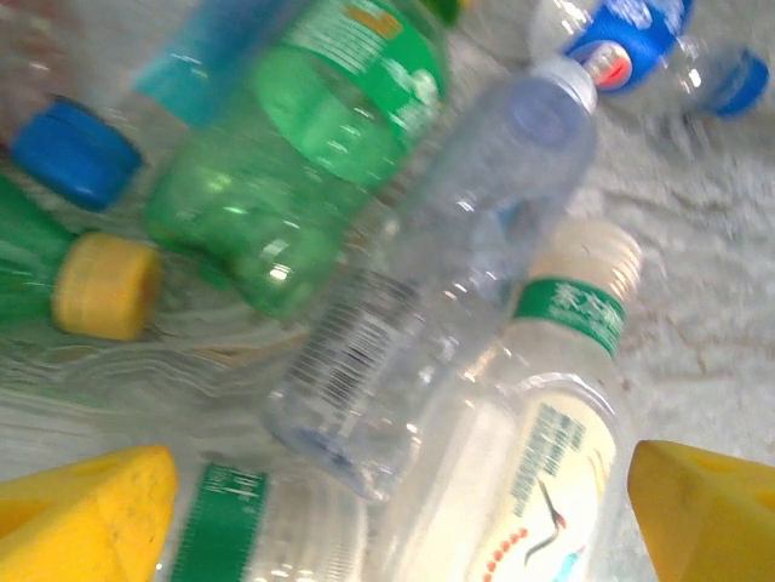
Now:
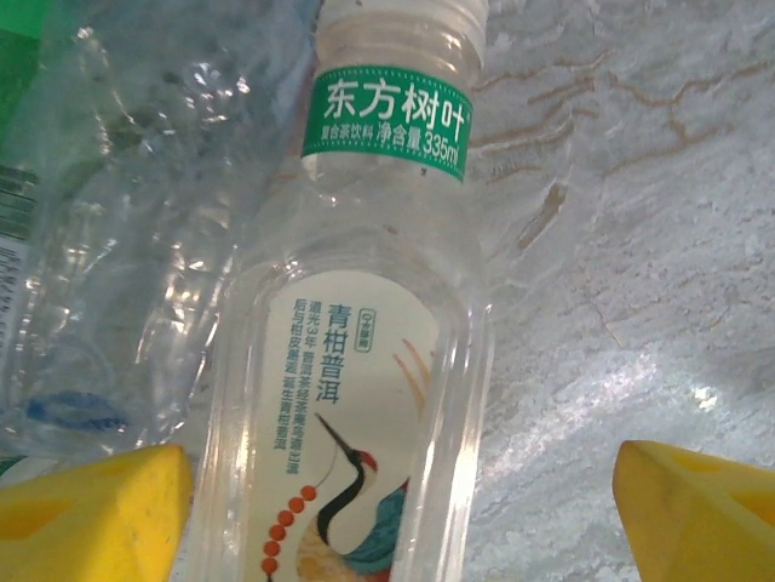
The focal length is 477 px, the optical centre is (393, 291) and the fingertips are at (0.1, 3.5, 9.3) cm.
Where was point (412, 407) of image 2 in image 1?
[594, 495]
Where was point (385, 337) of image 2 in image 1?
[586, 445]
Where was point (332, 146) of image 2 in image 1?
[558, 320]
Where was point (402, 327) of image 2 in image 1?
[596, 442]
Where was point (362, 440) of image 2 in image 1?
[562, 507]
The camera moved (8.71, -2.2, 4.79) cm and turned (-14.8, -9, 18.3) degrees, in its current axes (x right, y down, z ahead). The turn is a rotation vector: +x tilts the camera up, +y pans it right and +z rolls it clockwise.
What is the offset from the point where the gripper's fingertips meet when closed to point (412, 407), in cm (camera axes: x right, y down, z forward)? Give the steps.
In image 1: (594, 495)
Lens distortion: small
With the camera's turn undone = (594, 495) rotated by (14.8, 9, -18.3) degrees = (711, 289)
Parallax in x = 711 − 412 = 299 px
Pixels from centre = 711 − 393 = 318 px
Depth = (focal length × move right − pixels from centre × move ahead) / parallax = (477 × 8.71 − 318 × 4.79) / 299 = (4154.67 − 1523.22) / 299 = 2631.45 / 299 = 8.8 cm
Right of the camera = (x − centre x) × depth / focal length = (412 − 393) × 8.8 / 477 = 0.4 cm
Down from the camera = (y − centre y) × depth / focal length = (407 − 291) × 8.8 / 477 = 2.1 cm
Offset = (right, down, depth) − fingertips = (0.4, 2.1, 8.8) − (0.1, 3.5, 9.3) = (0.3, -1.4, -0.5) cm
Between the fingers? maybe
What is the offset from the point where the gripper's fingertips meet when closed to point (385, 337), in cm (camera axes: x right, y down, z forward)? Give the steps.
In image 1: (586, 445)
Lens distortion: small
With the camera's turn undone = (586, 445) rotated by (14.8, 9, -18.3) degrees = (693, 243)
Parallax in x = 693 − 385 = 308 px
Pixels from centre = 693 − 393 = 300 px
Depth = (focal length × move right − pixels from centre × move ahead) / parallax = (477 × 8.71 − 300 × 4.79) / 308 = (4154.67 − 1437) / 308 = 2717.67 / 308 = 8.8 cm
Right of the camera = (x − centre x) × depth / focal length = (385 − 393) × 8.8 / 477 = -0.1 cm
Down from the camera = (y − centre y) × depth / focal length = (337 − 291) × 8.8 / 477 = 0.8 cm
Offset = (right, down, depth) − fingertips = (-0.1, 0.8, 8.8) − (0.1, 3.5, 9.3) = (-0.2, -2.7, -0.5) cm
Between the fingers? no
